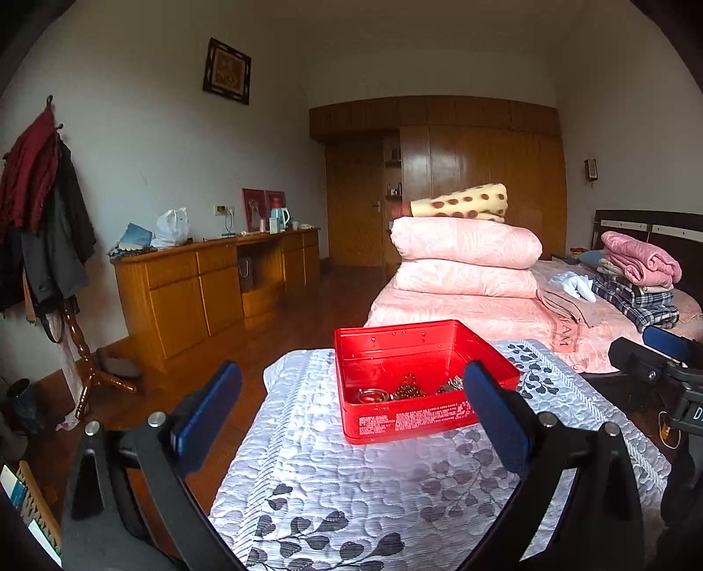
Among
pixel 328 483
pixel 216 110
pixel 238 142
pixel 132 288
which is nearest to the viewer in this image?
pixel 328 483

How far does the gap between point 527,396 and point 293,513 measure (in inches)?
14.87

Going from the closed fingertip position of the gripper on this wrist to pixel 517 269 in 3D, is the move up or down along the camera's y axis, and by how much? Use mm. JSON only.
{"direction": "up", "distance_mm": 116}

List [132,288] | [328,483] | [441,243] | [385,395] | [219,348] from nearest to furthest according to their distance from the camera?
[328,483] < [385,395] < [441,243] < [132,288] < [219,348]

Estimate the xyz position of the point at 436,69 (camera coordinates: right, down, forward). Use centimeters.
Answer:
(117.0, -311.6, 275.4)

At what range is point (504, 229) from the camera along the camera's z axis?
98.2 cm

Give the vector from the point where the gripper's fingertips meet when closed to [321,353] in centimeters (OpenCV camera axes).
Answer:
(-6.5, 9.7, 40.7)

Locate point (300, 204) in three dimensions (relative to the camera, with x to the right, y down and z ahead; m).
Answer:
(-0.719, -1.151, 3.517)

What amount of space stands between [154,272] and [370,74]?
3.831m

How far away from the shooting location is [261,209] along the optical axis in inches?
107.03

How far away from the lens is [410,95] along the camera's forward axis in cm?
300.1

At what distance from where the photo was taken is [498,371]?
36.2 centimetres

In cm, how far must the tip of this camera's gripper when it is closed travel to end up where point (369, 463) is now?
21.8

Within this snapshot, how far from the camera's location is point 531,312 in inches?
34.33

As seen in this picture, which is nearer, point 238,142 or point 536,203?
point 238,142

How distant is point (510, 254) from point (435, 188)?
8.620ft

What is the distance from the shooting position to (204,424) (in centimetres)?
7.2

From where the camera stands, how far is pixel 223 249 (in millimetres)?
1674

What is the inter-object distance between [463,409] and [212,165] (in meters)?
2.517

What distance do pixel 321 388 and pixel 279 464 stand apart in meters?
0.171

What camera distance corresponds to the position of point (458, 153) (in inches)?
120.00

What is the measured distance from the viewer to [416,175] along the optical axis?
10.789 feet

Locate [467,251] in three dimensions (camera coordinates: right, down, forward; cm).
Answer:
(45.5, -14.8, 100.5)

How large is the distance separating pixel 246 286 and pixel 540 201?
360.5 centimetres

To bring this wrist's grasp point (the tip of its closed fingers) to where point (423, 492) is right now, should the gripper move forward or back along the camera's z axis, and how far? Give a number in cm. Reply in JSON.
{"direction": "forward", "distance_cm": 8.7}

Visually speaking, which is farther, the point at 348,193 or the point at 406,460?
the point at 348,193
